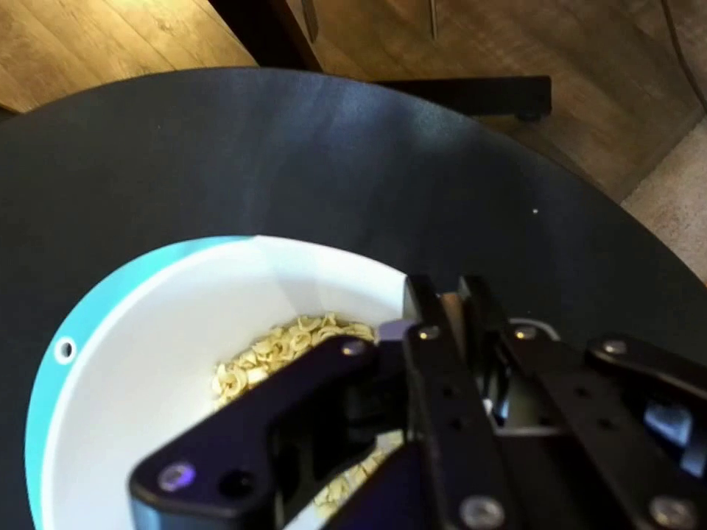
does the bowl near column 121, row 442 exceed 20 cm in distance from the camera
Yes or no?
Yes.
For the log: distance between the bowl near column 121, row 442 and the spot at pixel column 568, row 398, in centimetres? Just the number.
33.1
Work out how much farther the spot at pixel column 688, row 185 lies from the camera than the spot at pixel column 568, row 398 does. [centimetres] Just the number.
105.5
